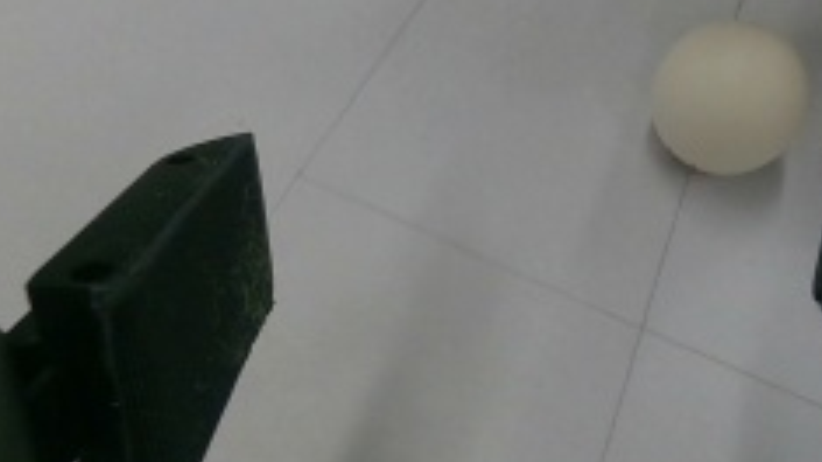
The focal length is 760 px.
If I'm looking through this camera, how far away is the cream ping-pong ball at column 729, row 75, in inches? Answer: 7 inches.
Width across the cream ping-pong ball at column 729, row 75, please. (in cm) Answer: 4 centimeters.
